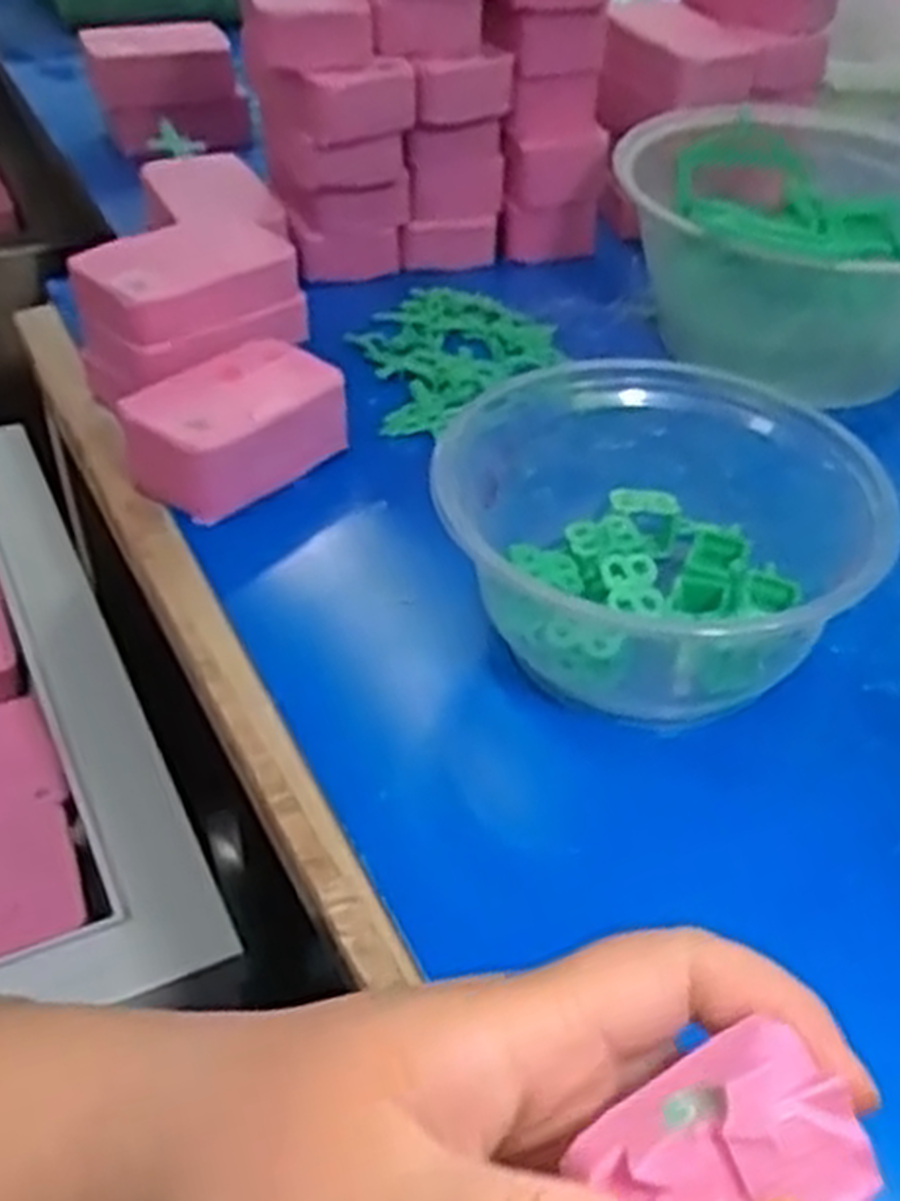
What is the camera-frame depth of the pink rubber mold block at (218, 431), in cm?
45.1
